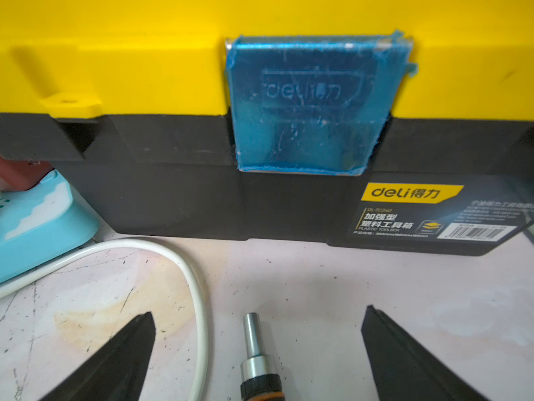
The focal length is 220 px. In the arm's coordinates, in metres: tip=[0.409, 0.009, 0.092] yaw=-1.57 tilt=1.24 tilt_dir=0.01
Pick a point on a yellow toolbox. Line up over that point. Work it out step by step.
Yellow toolbox: pixel (250, 62)
Spot straight below the gripper: (258, 357)
Error right in the image: about -0.001 m
Error up in the image: about 0.059 m
Image right, in the arm's axes = (cos(yaw), sin(yaw)) = (cos(-1.57), sin(-1.57)) = (0.001, -1.000)
Image up, in the arm's axes = (-sin(yaw), cos(yaw)) = (1.000, 0.001)
Move = error right * image right + error up * image up = -0.001 * (0.001, -1.000) + 0.059 * (1.000, 0.001) = (0.059, 0.001) m
New position = tip + move = (0.409, 0.009) + (0.059, 0.001) = (0.468, 0.010) m
Length of the move = sqrt(0.059^2 + 0.001^2) = 0.059 m
Already lined up (within 0.02 m)? 0.059 >= 0.02, so no
